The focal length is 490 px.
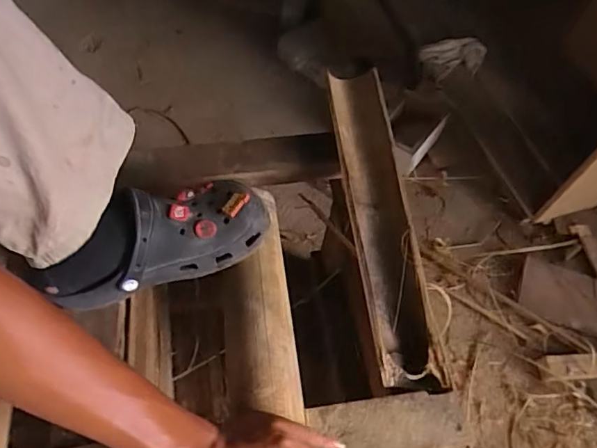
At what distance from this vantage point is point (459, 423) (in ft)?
1.64

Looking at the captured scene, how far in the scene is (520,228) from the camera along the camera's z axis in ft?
3.79

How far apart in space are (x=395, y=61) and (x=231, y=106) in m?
0.47

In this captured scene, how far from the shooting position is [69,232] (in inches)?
17.99

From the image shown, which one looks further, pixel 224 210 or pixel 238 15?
pixel 238 15

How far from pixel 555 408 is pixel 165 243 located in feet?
2.80

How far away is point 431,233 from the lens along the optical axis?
3.779 feet

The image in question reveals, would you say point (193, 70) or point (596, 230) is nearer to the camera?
point (596, 230)

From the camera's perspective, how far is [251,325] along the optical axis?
1.682 feet

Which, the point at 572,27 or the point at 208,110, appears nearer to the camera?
the point at 208,110

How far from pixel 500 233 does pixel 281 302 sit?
31.45 inches

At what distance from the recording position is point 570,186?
1.01 metres

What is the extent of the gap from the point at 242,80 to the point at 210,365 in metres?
0.86

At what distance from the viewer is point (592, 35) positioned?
1588 mm

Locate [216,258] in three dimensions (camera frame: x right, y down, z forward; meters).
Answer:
(-0.089, 0.037, 0.530)

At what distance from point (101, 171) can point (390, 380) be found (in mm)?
366

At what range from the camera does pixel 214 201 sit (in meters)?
0.54

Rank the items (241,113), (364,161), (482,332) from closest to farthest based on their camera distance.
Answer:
(364,161), (482,332), (241,113)

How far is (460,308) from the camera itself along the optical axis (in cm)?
105.5

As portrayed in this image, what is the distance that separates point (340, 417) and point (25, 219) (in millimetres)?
357

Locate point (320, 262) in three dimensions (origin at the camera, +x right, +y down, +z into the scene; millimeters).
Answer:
(44, 77, 979)

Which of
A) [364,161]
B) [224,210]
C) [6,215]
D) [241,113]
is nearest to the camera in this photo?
[6,215]

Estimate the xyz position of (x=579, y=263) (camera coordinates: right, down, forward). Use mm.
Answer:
(638, 89, 1132)
